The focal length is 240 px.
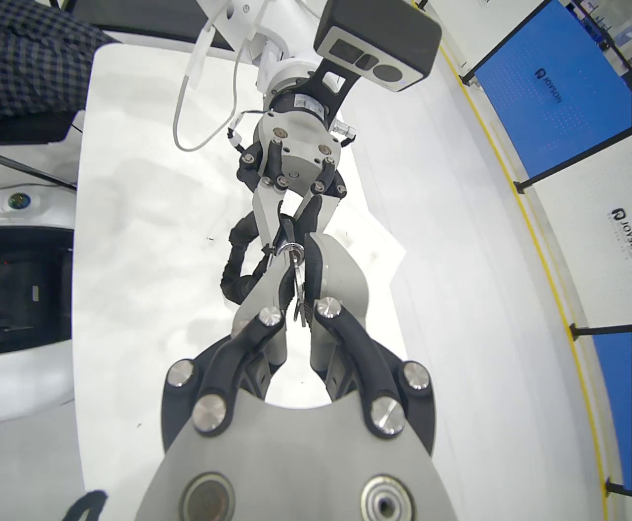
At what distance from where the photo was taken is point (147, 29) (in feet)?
2.39

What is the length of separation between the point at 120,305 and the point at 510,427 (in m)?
2.14

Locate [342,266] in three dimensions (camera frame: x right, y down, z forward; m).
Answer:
(0.013, 0.007, 0.100)

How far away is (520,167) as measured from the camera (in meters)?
2.20

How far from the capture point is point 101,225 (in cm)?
37.6

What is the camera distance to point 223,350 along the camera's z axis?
0.07 metres

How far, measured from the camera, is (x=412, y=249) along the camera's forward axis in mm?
1481

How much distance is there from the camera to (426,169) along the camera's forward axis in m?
1.77

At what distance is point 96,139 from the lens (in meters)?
0.40

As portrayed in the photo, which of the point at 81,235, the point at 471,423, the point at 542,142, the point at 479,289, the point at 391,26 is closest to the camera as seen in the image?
the point at 391,26

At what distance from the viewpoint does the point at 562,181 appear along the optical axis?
1.90 m

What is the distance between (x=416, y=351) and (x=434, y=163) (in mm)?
1428

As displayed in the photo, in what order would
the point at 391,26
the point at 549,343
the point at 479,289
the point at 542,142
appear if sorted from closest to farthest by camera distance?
1. the point at 391,26
2. the point at 479,289
3. the point at 549,343
4. the point at 542,142

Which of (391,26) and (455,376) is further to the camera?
(455,376)

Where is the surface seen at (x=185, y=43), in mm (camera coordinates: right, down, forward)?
(-486, -804, 857)

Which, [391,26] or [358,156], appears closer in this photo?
[391,26]

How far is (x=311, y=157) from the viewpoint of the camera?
19.7cm

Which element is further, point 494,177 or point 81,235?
point 494,177

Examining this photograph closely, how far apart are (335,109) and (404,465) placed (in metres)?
0.26

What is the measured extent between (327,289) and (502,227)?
2495 mm

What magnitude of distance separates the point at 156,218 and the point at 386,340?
53.1 cm

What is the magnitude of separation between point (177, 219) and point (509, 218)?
261.9 centimetres

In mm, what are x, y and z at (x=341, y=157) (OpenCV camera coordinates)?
(83, -249, 632)
